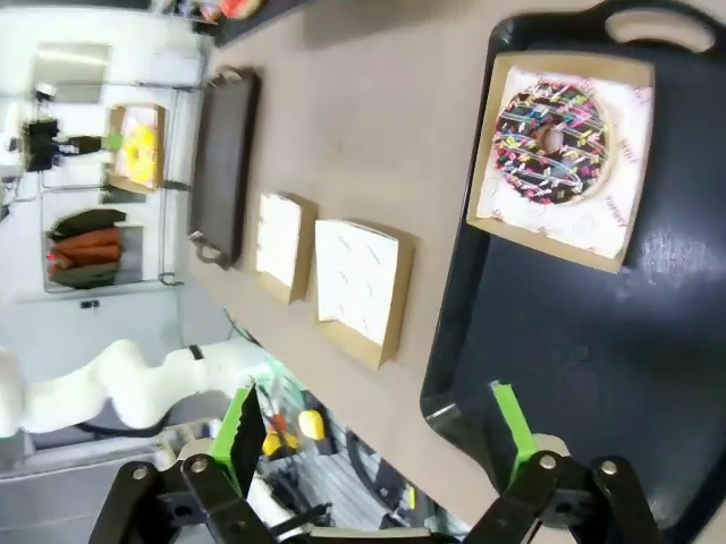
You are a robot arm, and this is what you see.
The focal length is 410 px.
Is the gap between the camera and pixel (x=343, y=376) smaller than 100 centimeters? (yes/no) Yes.
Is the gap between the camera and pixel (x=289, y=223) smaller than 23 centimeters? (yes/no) No.
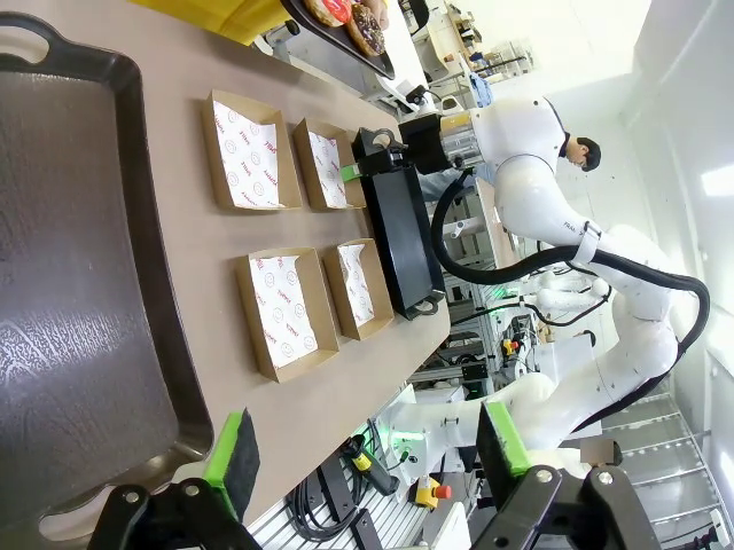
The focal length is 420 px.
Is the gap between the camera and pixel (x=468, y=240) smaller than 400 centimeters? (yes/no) Yes.
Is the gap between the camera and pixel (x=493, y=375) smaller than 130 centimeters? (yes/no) No.
